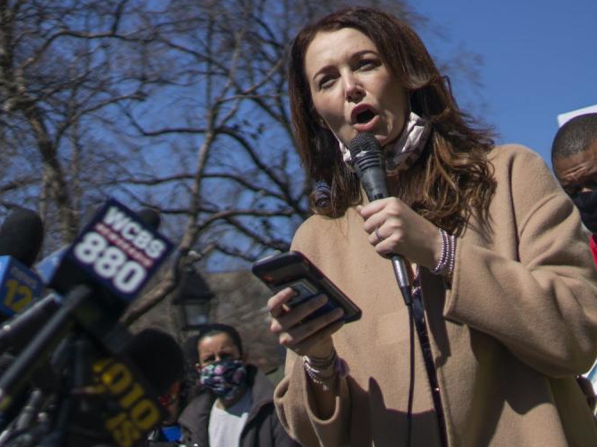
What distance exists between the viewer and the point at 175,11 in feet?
45.1

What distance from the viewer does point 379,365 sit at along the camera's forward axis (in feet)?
8.27

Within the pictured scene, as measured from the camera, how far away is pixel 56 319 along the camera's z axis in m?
1.55

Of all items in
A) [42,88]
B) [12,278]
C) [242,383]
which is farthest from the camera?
[42,88]

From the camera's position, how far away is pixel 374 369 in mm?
2535

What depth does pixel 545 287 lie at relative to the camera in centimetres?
231

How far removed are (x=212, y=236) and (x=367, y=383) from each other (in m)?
14.2

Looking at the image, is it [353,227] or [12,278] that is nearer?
[12,278]

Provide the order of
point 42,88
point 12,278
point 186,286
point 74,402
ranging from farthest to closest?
point 186,286, point 42,88, point 12,278, point 74,402

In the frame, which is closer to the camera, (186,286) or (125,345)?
(125,345)

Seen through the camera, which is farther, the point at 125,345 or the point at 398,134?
the point at 398,134

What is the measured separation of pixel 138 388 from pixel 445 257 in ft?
2.97

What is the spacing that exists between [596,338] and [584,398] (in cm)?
26

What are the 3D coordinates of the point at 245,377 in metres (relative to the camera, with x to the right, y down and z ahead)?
(-0.32, 0.94, 6.39)

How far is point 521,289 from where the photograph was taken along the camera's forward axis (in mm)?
2293

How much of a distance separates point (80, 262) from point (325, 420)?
112cm

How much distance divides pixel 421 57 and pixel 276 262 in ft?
2.77

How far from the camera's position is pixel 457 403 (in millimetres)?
2350

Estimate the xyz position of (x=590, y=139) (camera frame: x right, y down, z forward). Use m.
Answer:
(1.00, -0.29, 3.59)

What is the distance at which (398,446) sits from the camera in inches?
96.2

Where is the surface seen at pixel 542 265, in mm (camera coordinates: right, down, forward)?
(567, 98, 2439)

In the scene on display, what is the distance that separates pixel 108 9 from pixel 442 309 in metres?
9.98

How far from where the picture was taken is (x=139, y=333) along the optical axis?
1796 millimetres
